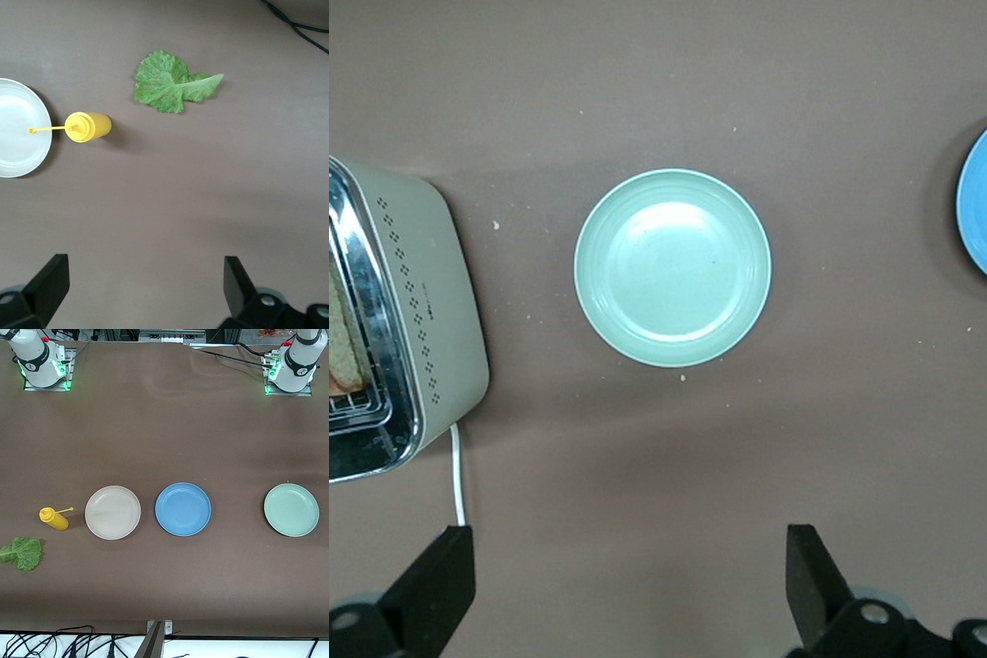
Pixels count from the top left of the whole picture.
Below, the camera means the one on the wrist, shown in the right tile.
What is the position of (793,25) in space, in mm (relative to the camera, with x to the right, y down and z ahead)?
(133, -299, 521)

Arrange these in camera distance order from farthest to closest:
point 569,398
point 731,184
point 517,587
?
point 517,587, point 569,398, point 731,184

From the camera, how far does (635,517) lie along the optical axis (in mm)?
605

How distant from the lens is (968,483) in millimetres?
592

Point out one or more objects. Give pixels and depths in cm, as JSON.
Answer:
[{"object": "mint-green plate", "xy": [672, 269], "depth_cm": 55.3}]

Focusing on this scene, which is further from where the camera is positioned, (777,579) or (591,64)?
(777,579)

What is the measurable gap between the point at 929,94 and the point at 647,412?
0.439 metres

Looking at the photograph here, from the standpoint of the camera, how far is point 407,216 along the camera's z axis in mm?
443

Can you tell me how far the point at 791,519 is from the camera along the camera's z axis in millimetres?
602

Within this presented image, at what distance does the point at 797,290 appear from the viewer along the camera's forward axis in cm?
56.1

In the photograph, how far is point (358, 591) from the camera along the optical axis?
62.4cm

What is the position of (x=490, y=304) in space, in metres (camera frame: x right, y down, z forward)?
(-0.179, -0.026, 0.568)

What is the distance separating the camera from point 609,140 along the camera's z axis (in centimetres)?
54.1

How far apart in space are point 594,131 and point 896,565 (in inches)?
23.32

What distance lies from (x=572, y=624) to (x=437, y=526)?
0.646 ft

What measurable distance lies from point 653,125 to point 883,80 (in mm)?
235

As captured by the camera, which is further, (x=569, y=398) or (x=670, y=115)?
(x=569, y=398)

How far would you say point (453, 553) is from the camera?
136 mm
